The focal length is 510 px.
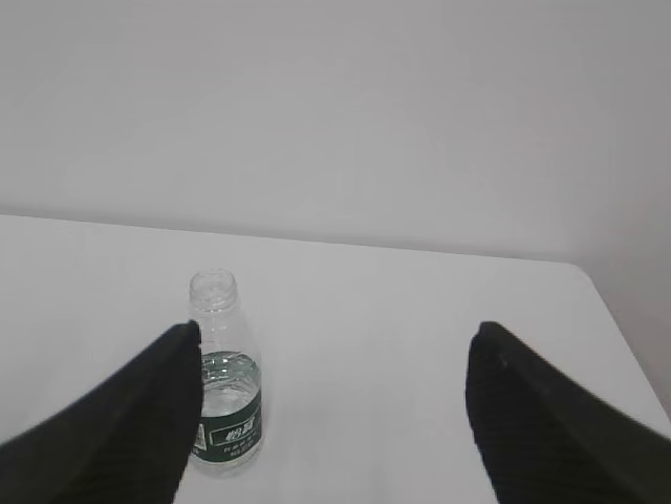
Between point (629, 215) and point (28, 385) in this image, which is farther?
point (629, 215)

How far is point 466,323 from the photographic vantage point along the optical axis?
0.56 meters

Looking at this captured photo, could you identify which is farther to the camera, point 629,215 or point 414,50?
point 629,215

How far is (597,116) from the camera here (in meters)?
0.56

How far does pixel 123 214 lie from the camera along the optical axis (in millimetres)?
683

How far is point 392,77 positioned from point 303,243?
0.23m

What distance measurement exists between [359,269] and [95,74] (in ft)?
1.21

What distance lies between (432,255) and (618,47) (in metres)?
0.30

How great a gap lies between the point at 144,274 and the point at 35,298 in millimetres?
109

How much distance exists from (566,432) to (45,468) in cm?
7.3

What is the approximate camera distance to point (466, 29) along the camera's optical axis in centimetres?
51.7

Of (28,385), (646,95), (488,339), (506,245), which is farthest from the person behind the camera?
(506,245)

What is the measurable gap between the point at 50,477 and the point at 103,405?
0.02 m

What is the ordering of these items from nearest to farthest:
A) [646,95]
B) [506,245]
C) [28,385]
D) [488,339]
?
1. [488,339]
2. [28,385]
3. [646,95]
4. [506,245]

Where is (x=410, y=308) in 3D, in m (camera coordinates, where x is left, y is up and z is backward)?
(-0.080, -0.084, -0.570)

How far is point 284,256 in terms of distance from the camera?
0.63 metres

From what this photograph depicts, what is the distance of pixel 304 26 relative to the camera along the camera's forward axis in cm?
52.5

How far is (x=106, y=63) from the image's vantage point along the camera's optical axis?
22.15 inches

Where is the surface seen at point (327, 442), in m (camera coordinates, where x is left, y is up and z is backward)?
(0.009, -0.174, -0.428)

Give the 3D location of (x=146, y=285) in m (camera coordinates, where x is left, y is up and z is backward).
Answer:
(0.213, -0.058, -0.573)

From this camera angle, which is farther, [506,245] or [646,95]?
[506,245]

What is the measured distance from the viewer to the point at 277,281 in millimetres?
592

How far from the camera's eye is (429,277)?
61.8 cm
